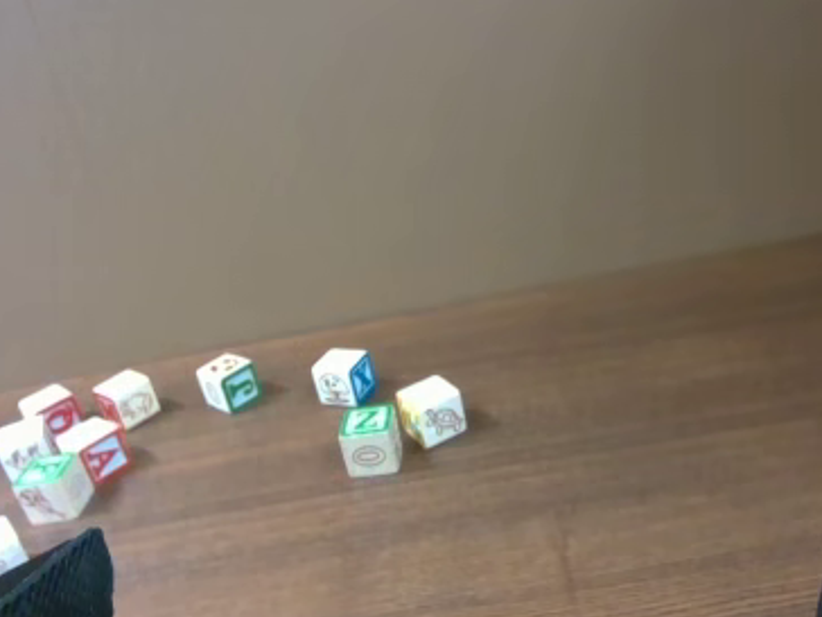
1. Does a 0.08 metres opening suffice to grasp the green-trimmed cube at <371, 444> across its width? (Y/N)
Y
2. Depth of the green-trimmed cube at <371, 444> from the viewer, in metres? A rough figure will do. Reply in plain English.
The z-distance from the camera to the green-trimmed cube at <371, 444> is 0.43 metres.
